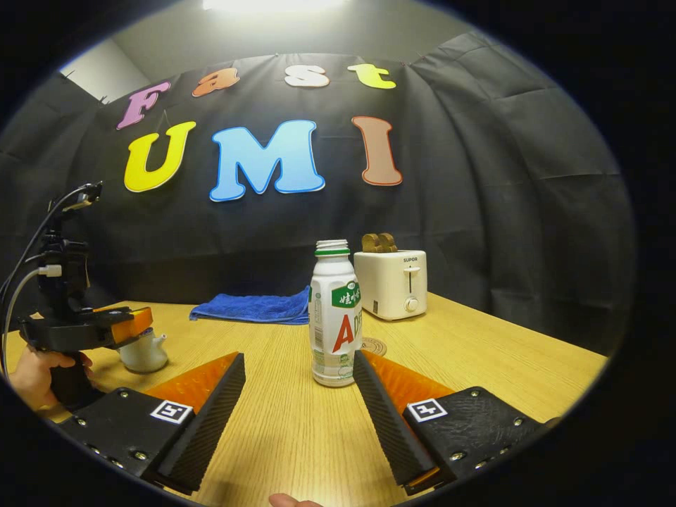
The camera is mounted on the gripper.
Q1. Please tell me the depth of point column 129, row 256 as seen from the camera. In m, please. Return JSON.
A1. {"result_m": 0.542}

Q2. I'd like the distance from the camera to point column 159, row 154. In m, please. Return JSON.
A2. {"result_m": 0.541}

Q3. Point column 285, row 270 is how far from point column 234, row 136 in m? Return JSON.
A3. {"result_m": 0.537}

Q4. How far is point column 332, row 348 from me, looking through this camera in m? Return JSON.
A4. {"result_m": 0.239}

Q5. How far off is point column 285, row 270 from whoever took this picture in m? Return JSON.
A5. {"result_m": 0.655}

